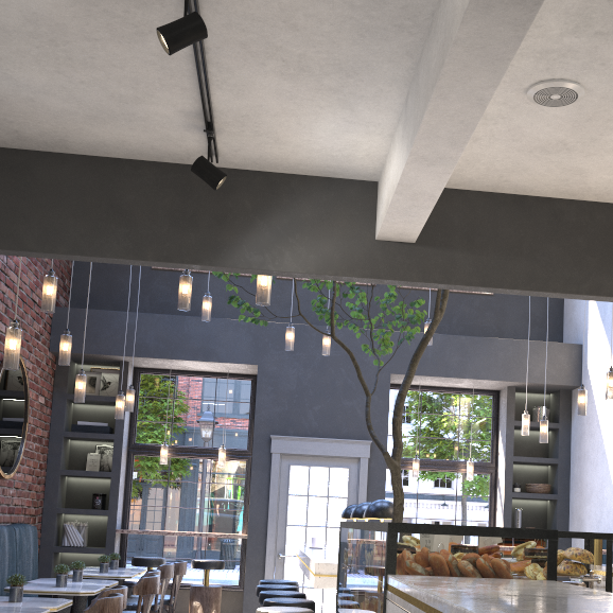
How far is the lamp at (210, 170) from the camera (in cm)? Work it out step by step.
Opposite edges: (195, 160), (222, 184)
Real span ≈ 15.9 cm
Span in pixels = √((222 − 195)² + (184 − 160)²) = 36 px
Focal length ≈ 940 px
Depth = focal length × real span / span in pixels = 940 × 15.9 / 36 = 415.2 cm
